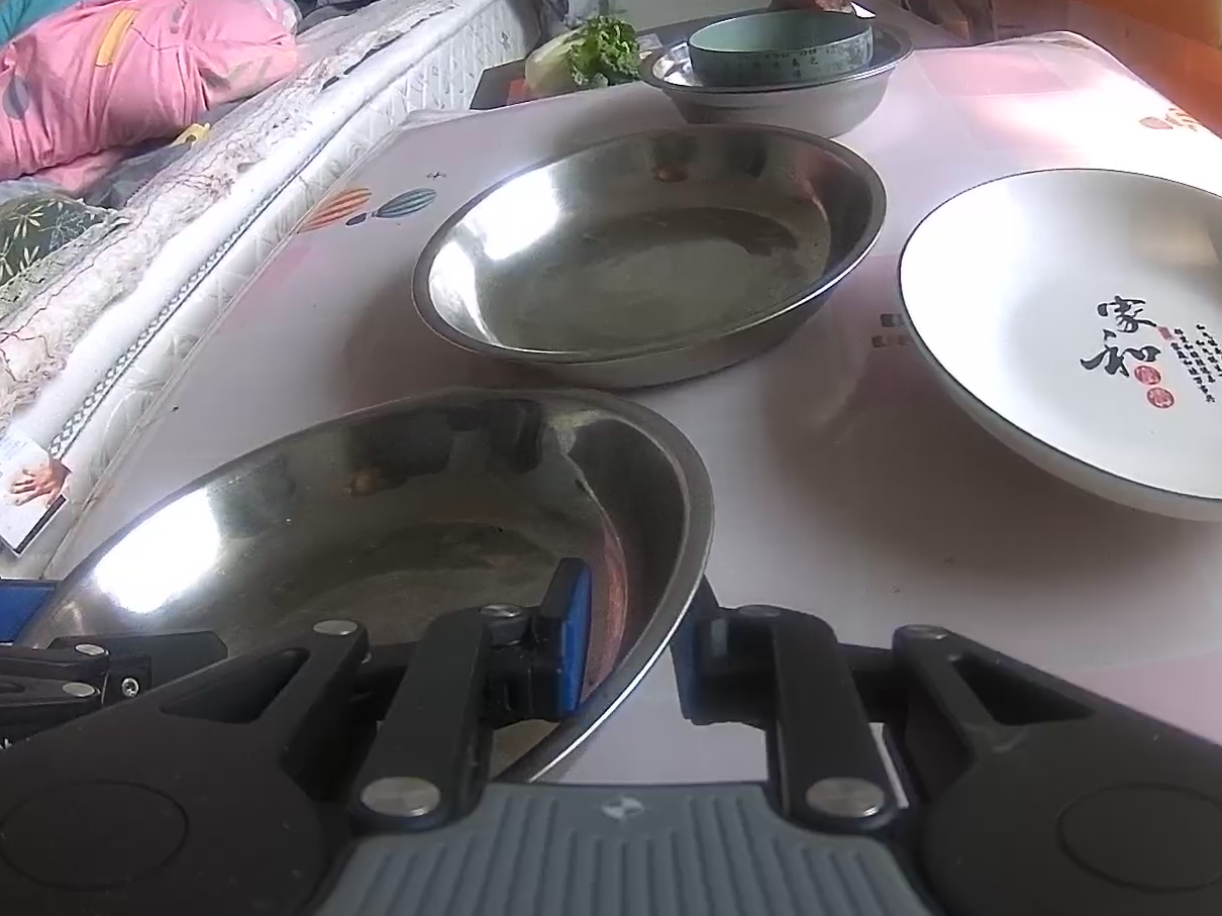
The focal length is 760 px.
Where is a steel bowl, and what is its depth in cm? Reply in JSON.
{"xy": [659, 255], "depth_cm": 33.7}
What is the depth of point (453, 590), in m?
0.19
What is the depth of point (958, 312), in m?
0.24
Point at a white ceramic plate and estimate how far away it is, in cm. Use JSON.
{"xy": [1153, 340], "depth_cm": 22.0}
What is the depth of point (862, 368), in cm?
25.6
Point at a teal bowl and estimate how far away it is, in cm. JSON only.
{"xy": [766, 63], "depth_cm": 38.4}
